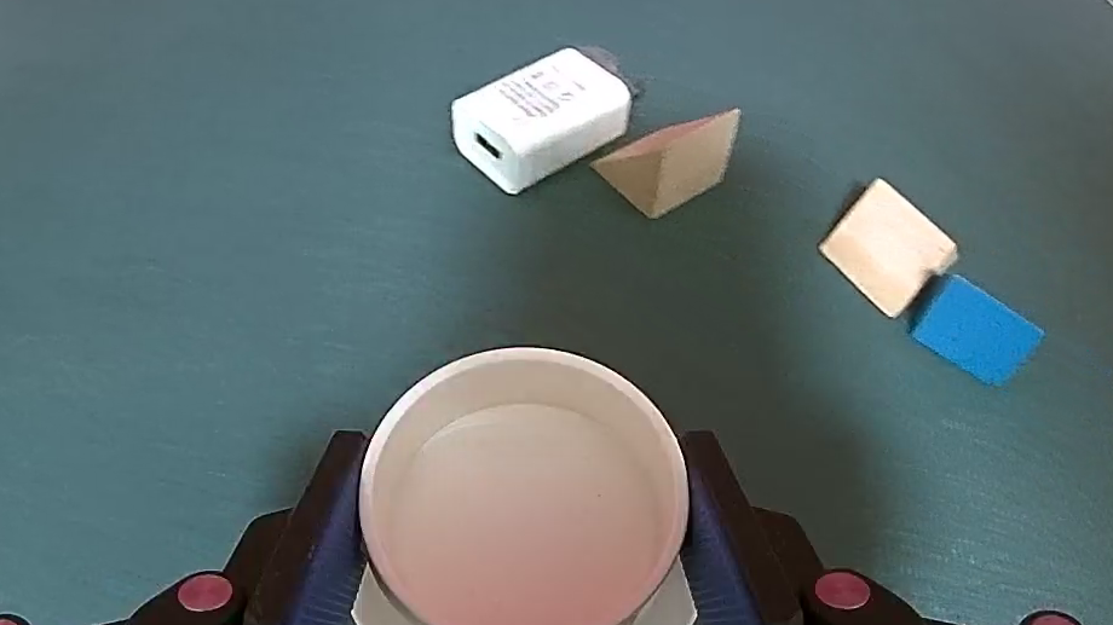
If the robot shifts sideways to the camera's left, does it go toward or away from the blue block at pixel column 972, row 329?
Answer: away from
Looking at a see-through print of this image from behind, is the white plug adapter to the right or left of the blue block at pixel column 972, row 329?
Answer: right
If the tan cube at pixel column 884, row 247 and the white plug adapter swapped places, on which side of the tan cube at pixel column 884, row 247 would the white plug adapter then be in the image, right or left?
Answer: right
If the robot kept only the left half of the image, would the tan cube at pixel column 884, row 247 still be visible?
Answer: no
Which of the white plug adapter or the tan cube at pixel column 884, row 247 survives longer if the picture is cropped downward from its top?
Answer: the tan cube
